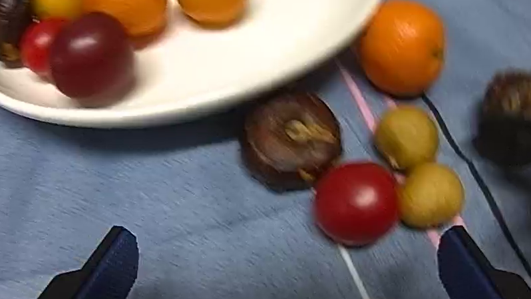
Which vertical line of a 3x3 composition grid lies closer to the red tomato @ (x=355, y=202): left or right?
Right.
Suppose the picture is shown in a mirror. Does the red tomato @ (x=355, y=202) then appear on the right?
No.
